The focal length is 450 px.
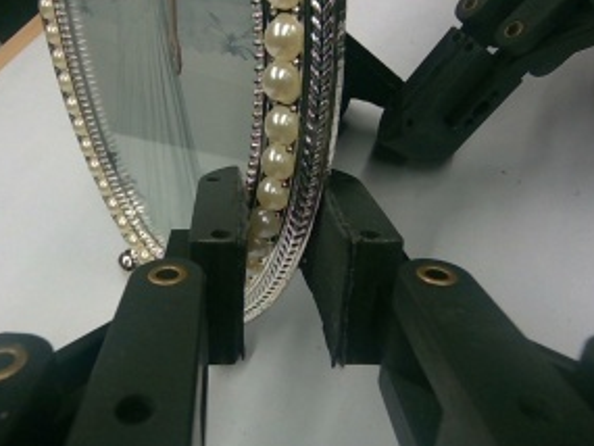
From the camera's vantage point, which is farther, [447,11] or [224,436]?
[447,11]

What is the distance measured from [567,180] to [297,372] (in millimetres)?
114

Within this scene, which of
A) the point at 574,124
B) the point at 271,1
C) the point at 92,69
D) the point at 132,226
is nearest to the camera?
the point at 271,1

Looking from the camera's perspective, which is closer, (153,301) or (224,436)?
(153,301)

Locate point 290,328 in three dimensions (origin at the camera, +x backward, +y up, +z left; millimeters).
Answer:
(-154, -36, 3)

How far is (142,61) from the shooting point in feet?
0.387

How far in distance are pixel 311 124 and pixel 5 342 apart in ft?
0.205

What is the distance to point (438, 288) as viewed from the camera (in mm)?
73

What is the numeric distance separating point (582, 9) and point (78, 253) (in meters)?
0.203

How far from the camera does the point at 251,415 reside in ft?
0.455

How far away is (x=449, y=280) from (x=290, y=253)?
0.117ft

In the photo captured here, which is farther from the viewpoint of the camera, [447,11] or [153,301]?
[447,11]

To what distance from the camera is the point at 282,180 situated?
9.4cm

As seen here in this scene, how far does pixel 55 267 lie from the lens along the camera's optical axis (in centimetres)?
19.6

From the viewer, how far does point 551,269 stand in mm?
148

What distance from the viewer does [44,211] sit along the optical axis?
22.4cm

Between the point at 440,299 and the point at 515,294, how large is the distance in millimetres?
88

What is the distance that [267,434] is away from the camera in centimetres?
13.5

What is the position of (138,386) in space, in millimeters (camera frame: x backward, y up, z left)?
(-52, -20, 19)

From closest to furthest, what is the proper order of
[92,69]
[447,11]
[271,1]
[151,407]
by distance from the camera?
[151,407]
[271,1]
[92,69]
[447,11]

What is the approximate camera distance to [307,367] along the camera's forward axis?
14.5cm

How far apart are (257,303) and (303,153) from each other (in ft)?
0.134

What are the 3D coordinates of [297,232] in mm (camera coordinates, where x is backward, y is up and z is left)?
(-97, -2, 0)
